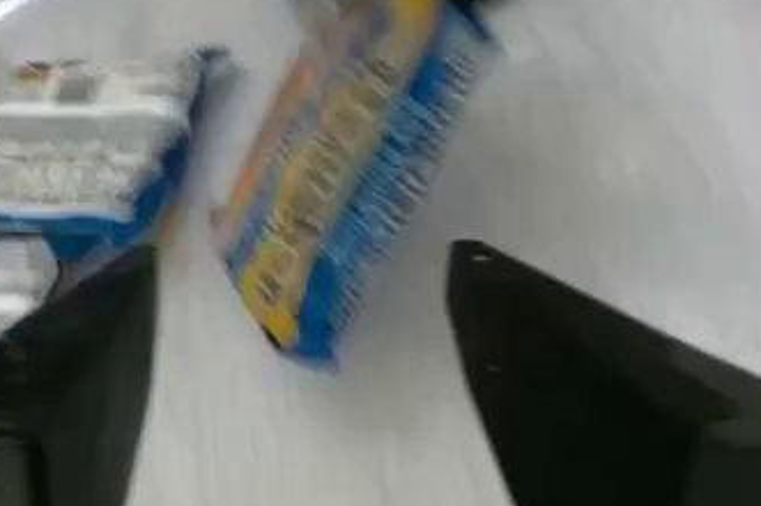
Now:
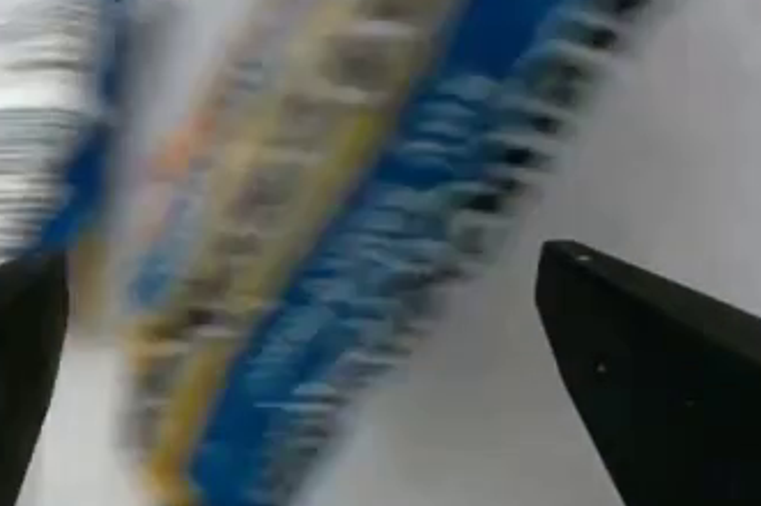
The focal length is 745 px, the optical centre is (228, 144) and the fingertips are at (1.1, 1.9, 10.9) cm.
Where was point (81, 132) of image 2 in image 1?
[177, 135]
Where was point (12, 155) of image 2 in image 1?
[134, 143]
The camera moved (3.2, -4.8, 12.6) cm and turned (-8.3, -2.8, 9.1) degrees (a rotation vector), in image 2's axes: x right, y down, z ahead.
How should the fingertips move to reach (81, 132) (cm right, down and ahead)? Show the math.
In image 1: (177, 135)
Lens distortion: small
Corrected for the turn = (177, 135) rotated by (8.3, 2.8, -9.1) degrees = (204, 32)
Disparity in x = 204 - 81 = 123 px
Pixels from centre = 204 - 228 = -24 px
Depth = (focal length * move right - pixels from centre * move ahead) / disparity = (745 * 3.2 - (-24) * 12.6) / 123 = (2384 - (-302.4)) / 123 = 2686.4 / 123 = 21.8 cm
Right of the camera = (x - centre x) * depth / focal length = (81 - 228) * 21.8 / 745 = -4.3 cm
Down from the camera = (y - centre y) * depth / focal length = (132 - 144) * 21.8 / 745 = -0.4 cm
Offset = (right, down, depth) - fingertips = (-4.3, -0.4, 21.8) - (1.1, 1.9, 10.9) = (-5.4, -2.3, 10.9) cm
Between the fingers? no
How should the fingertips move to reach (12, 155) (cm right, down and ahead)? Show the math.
In image 1: (134, 143)
Lens distortion: small
Corrected for the turn = (134, 143) rotated by (8.3, 2.8, -9.1) degrees = (162, 47)
Disparity in x = 162 - 12 = 150 px
Pixels from centre = 162 - 228 = -66 px
Depth = (focal length * move right - pixels from centre * move ahead) / disparity = (745 * 3.2 - (-66) * 12.6) / 150 = (2384 - (-831.6)) / 150 = 3215.6 / 150 = 21.4 cm
Right of the camera = (x - centre x) * depth / focal length = (12 - 228) * 21.4 / 745 = -6.2 cm
Down from the camera = (y - centre y) * depth / focal length = (155 - 144) * 21.4 / 745 = 0.3 cm
Offset = (right, down, depth) - fingertips = (-6.2, 0.3, 21.4) - (1.1, 1.9, 10.9) = (-7.3, -1.6, 10.5) cm
Between the fingers? no
